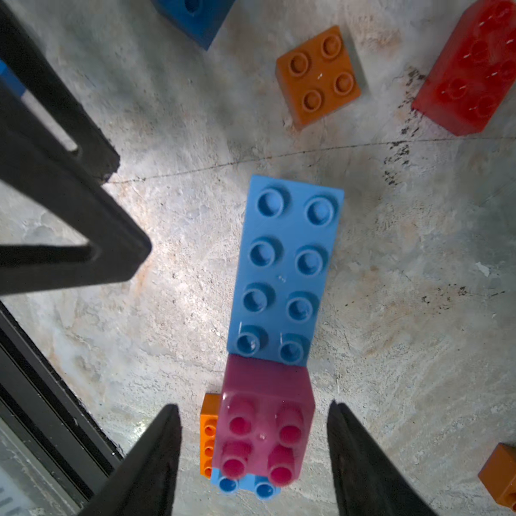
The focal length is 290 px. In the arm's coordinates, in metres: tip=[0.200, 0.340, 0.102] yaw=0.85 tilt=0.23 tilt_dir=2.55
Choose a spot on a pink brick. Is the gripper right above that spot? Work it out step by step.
Pink brick: pixel (265, 424)
Spot straight below the gripper: (247, 416)
Gap right in the picture ≈ 0.005 m
Gap up in the picture ≈ -0.005 m
Picture right, in the arm's axes = (cos(yaw), sin(yaw)) = (cos(0.85), sin(0.85)) = (0.660, 0.751)
Picture up, in the arm's axes = (-sin(yaw), cos(yaw)) = (-0.751, 0.660)
Move = gap right * picture right + gap up * picture up = 0.005 * (0.660, 0.751) + (-0.005) * (-0.751, 0.660) = (0.007, 0.000) m
New position = tip + move = (0.200, 0.340) + (0.007, 0.000) = (0.207, 0.340) m
Distance to move = sqrt(0.007^2 + 0.000^2) = 0.007 m
Lined up (within 0.02 m)? 0.007 < 0.02, so yes
